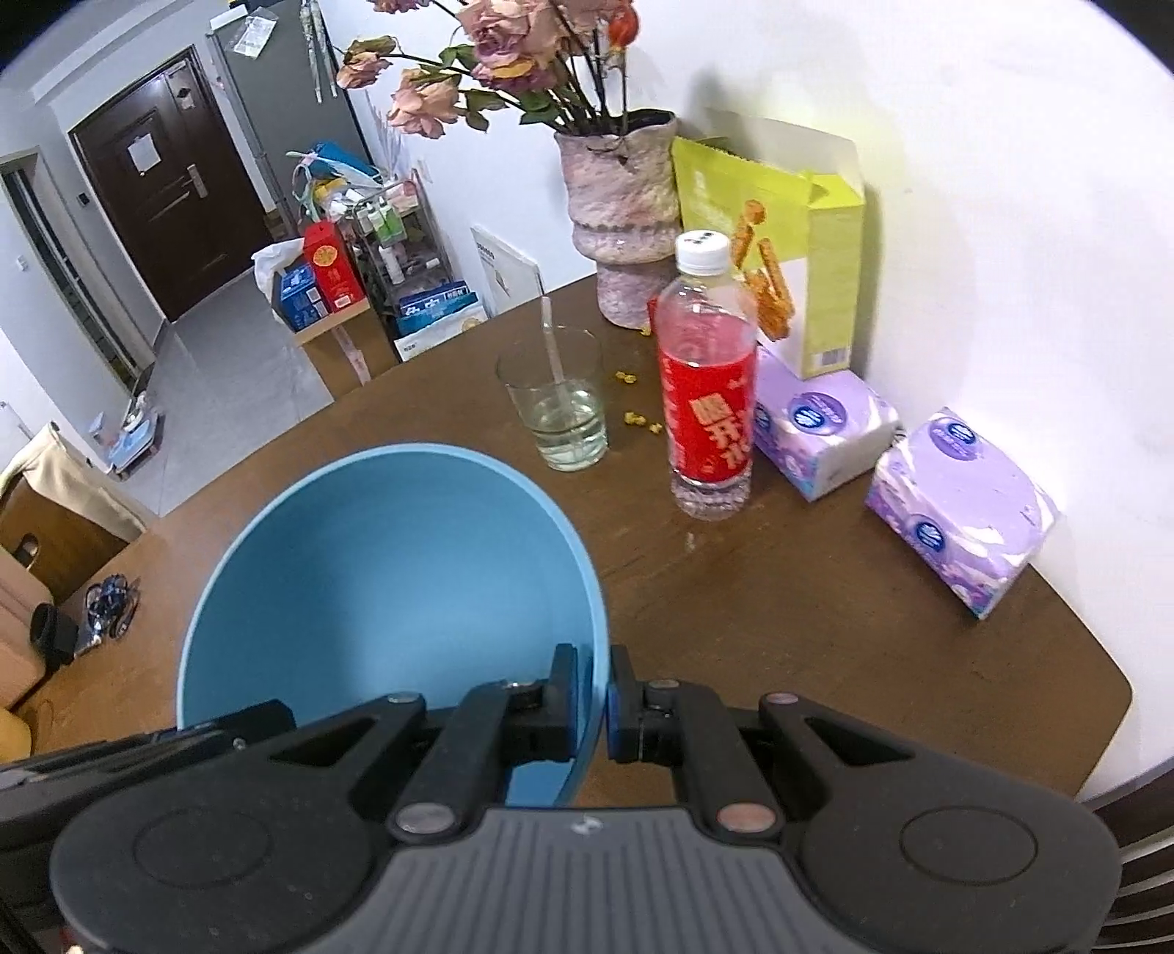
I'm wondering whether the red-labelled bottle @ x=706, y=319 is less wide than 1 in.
no
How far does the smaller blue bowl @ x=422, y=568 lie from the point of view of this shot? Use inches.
7.6 in
